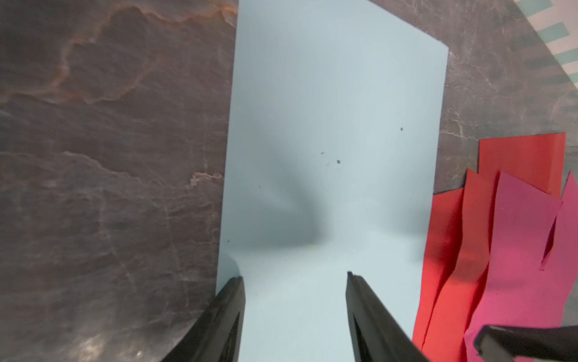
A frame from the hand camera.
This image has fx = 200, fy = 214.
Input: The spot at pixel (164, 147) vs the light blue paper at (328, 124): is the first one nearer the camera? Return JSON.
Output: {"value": true}
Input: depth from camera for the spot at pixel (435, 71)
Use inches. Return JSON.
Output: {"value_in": 5.6}
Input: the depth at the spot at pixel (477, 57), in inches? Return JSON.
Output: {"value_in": 6.4}
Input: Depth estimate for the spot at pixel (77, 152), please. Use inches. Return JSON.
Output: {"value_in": 2.8}
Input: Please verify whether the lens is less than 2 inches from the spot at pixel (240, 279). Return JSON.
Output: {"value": false}
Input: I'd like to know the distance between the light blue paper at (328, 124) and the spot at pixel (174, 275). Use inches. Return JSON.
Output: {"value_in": 3.9}
